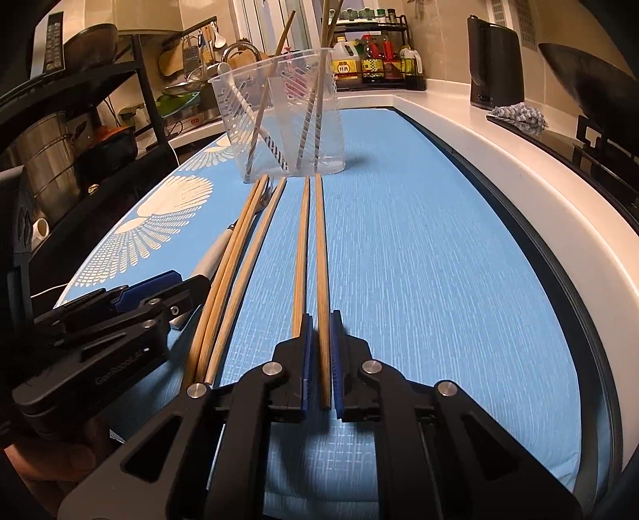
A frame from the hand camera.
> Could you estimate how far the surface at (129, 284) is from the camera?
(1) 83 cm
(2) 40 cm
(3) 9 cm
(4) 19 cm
4
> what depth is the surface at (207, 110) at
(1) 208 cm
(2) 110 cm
2
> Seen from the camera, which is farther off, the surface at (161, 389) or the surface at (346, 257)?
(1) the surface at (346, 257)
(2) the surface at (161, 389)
1
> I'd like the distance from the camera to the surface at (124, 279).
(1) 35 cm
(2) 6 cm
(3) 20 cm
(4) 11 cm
3
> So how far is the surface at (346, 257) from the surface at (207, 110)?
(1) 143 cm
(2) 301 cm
1
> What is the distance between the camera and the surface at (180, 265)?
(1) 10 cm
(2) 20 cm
2
